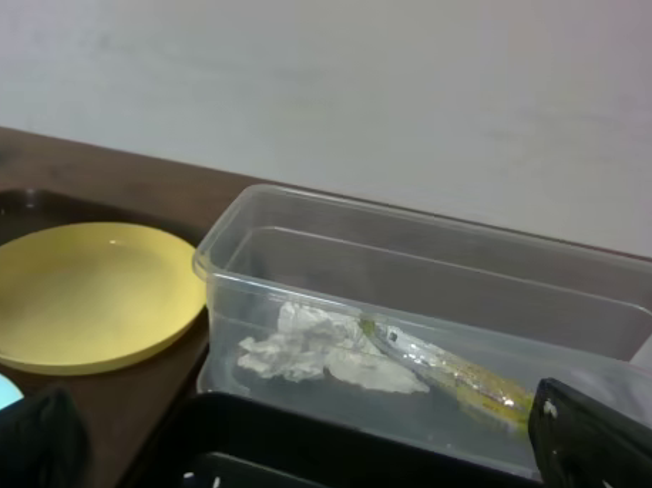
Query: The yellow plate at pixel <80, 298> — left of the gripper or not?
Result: yes
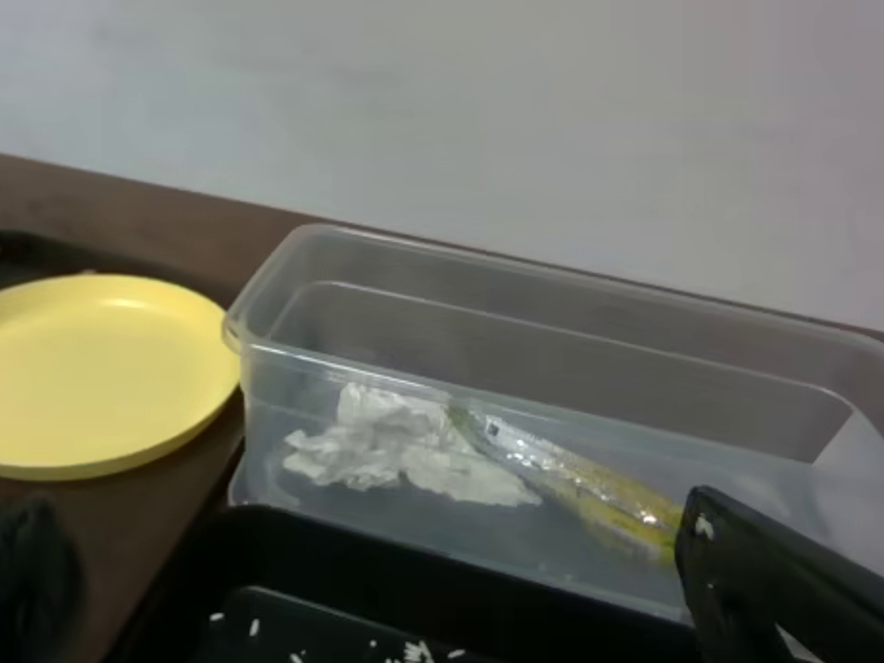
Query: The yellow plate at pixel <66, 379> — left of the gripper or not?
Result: yes
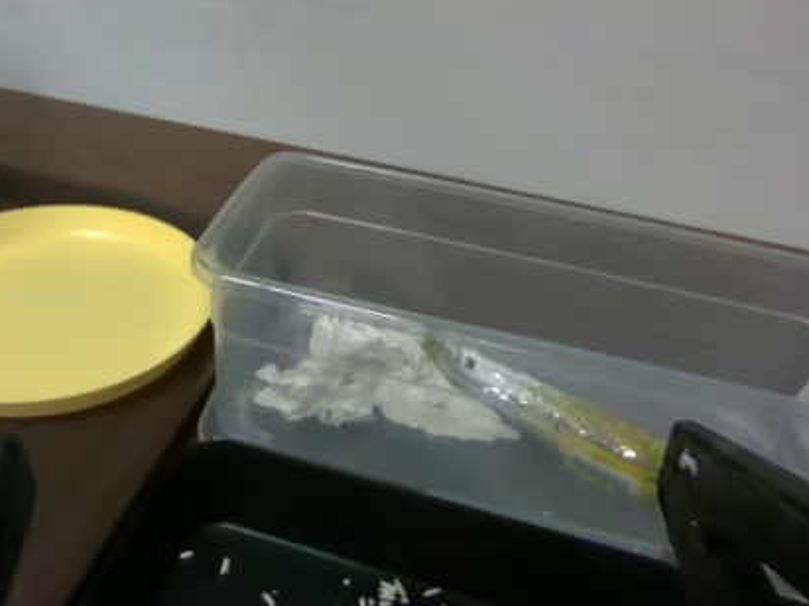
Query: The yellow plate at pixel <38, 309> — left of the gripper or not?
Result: yes
